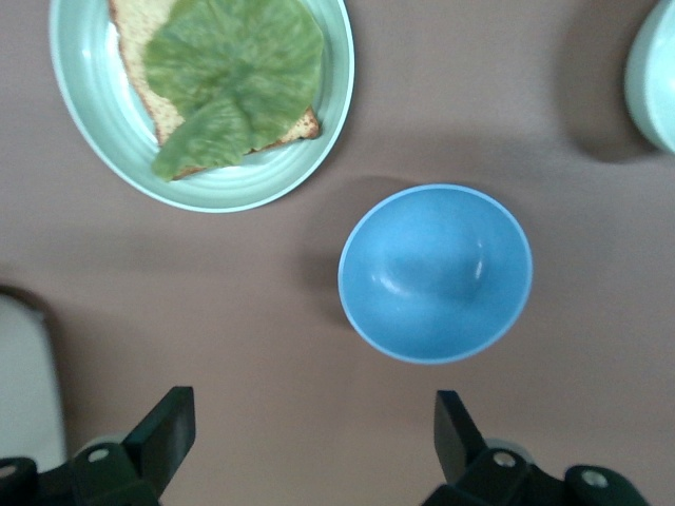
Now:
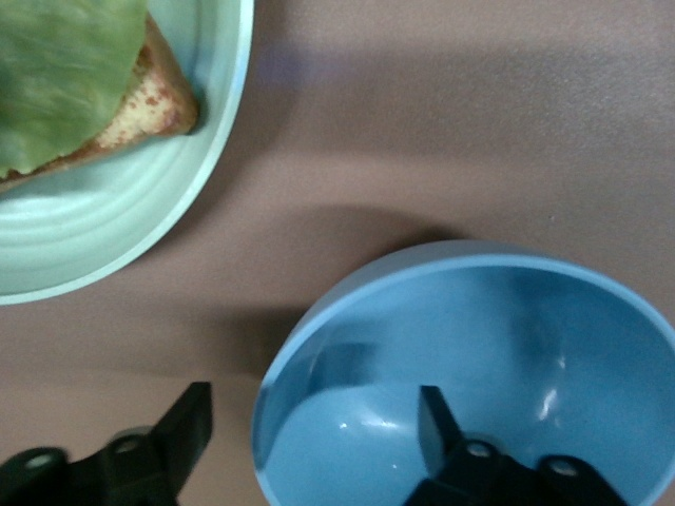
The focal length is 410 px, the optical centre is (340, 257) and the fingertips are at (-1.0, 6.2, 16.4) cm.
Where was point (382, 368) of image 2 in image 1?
[391, 250]
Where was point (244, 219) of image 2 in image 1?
[329, 183]
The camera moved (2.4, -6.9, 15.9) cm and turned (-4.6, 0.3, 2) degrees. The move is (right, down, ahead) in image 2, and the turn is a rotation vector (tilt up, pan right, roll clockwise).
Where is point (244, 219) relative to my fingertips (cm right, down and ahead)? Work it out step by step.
Match in image 1: (329, 183)
Lens distortion: small
Corrected for the turn = (329, 183) rotated by (4.6, -0.3, -2) degrees = (323, 149)
Parallax in x = 323 - 244 = 79 px
Pixels from centre = 323 - 340 = -17 px
Depth = (focal length * move right - pixels from centre * move ahead) / parallax = (410 * 2.4 - (-17) * 15.9) / 79 = (984 - (-270.3)) / 79 = 1254.3 / 79 = 15.9 cm
Right of the camera = (x - centre x) * depth / focal length = (244 - 340) * 15.9 / 410 = -3.7 cm
Down from the camera = (y - centre y) * depth / focal length = (219 - 257) * 15.9 / 410 = -1.5 cm
From the fingertips = (right, down, depth) - fingertips = (-3.7, -1.5, 15.9) - (-1.0, 6.2, 16.4) = (-2.7, -7.7, -0.5) cm
Is that point where the fingertips would close? no
